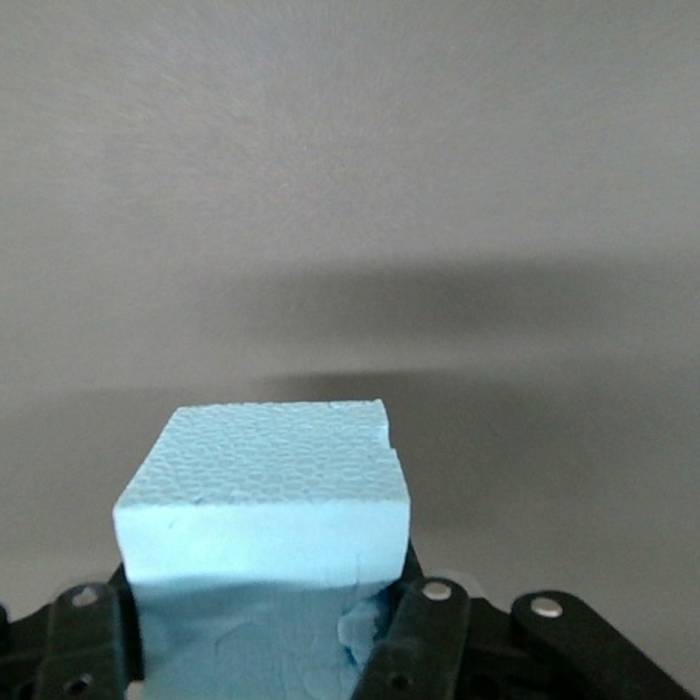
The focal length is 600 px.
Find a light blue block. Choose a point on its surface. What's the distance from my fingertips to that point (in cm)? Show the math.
Where the fingertips would meet: pixel (279, 566), depth: about 16.4 cm
Light blue block: pixel (261, 515), depth: about 11.4 cm
Ahead = object depth - fingertip depth = 11.4 - 16.4 = -5.0 cm
Right of the fingertips: about 0.0 cm
Down from the fingertips: about -2.9 cm
Straight-line distance = sqrt(ahead^2 + right^2 + down^2) = sqrt((-5.0)^2 + 0.0^2 + (-2.9)^2) = 5.8 cm
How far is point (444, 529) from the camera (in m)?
0.274
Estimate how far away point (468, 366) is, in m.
0.255
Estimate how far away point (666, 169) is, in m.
0.235
